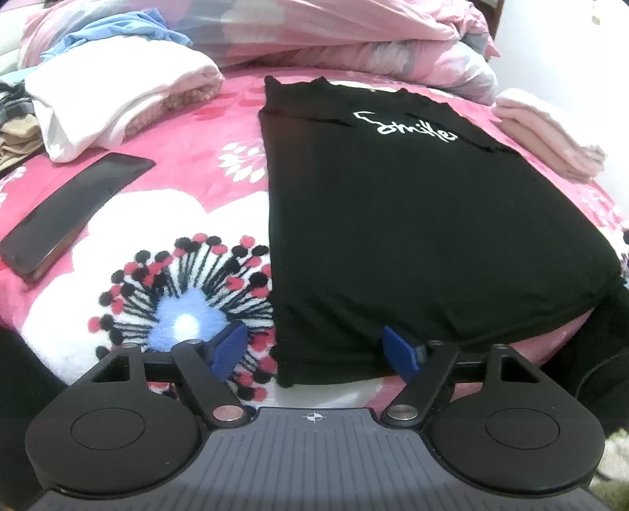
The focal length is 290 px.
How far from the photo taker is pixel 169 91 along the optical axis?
289 mm

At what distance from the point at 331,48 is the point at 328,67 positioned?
57 millimetres

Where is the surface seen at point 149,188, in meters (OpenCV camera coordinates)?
(-0.127, -0.054, 0.196)

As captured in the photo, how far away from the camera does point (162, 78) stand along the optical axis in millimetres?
273

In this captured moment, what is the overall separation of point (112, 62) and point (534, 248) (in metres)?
0.53

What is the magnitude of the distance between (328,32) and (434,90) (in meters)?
0.38

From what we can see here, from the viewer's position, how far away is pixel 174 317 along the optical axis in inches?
5.41

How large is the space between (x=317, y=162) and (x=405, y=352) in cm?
19.7

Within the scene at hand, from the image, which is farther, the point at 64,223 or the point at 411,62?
the point at 411,62

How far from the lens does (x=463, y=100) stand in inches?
28.14

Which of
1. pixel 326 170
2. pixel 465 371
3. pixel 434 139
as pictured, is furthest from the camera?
pixel 434 139

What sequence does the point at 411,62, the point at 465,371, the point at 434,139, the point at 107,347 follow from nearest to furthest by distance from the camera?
the point at 465,371 < the point at 107,347 < the point at 434,139 < the point at 411,62

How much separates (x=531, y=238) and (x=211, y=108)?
0.41 metres

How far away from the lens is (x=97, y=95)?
220 mm

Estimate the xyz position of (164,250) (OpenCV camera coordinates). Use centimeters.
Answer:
(-9.0, -0.5, 16.0)

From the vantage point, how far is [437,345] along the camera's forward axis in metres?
0.10

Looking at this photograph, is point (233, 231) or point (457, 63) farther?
point (457, 63)

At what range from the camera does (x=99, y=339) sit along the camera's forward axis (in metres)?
0.12

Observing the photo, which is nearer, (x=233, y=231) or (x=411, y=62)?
(x=233, y=231)

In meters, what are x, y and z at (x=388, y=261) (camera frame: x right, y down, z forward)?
(0.045, 0.002, 0.178)

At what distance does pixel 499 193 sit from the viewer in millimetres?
287

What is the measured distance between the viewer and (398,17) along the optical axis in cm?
47.1

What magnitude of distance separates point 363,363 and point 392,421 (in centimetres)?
7.9
